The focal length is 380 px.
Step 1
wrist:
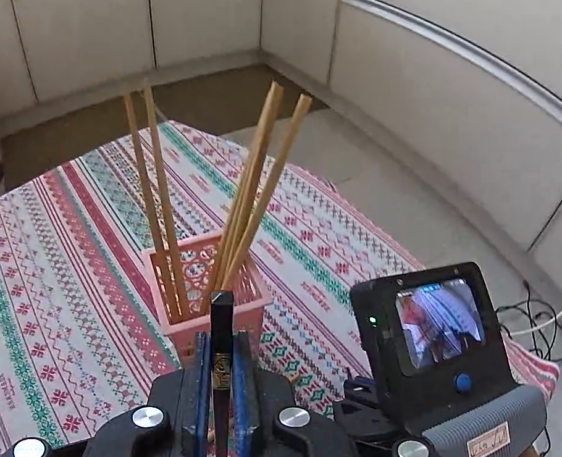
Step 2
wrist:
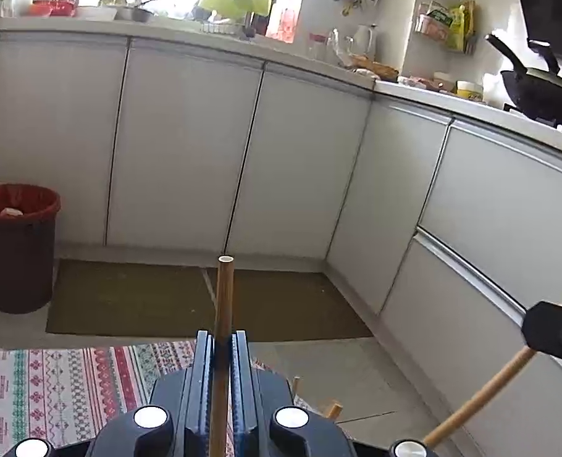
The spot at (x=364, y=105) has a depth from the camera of 1232 mm.
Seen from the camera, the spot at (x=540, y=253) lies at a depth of 663 mm.
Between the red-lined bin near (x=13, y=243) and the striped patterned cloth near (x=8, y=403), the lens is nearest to the striped patterned cloth.
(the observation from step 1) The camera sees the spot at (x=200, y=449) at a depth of 71 mm.
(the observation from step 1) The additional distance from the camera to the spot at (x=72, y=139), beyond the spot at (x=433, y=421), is 810 mm.
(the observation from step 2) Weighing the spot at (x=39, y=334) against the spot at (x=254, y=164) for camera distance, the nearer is the spot at (x=39, y=334).
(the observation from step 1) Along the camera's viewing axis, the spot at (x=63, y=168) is 460 mm out.
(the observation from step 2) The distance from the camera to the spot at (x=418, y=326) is 979 mm.
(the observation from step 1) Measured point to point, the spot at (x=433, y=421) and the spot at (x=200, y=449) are 130 mm apart.
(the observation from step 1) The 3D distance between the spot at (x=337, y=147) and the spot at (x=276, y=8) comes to 543 mm.
